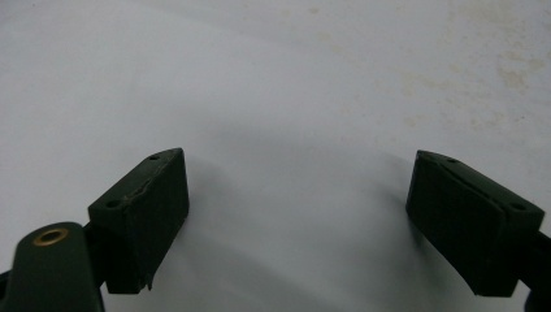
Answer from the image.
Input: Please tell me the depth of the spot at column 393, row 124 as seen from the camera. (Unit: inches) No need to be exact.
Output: The depth is 5 in.
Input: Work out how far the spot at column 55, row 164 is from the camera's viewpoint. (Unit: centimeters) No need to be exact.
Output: About 11 cm.
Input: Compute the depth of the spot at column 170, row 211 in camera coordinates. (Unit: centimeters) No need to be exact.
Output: Maybe 8 cm.
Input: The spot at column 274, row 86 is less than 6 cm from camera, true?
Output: No.
